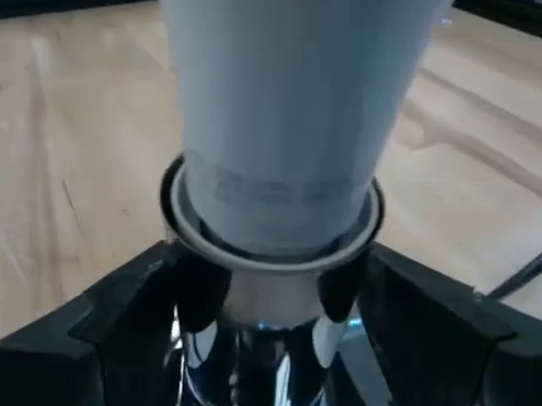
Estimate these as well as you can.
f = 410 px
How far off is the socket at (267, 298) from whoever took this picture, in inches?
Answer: 3.3 inches
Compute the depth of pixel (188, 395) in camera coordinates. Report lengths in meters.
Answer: 0.107 meters
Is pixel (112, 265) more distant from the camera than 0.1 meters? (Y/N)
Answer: Y
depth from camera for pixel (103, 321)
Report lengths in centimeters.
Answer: 6.3 centimeters
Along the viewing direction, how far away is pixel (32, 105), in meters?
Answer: 0.256 meters
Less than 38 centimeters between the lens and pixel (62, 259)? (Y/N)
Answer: Y
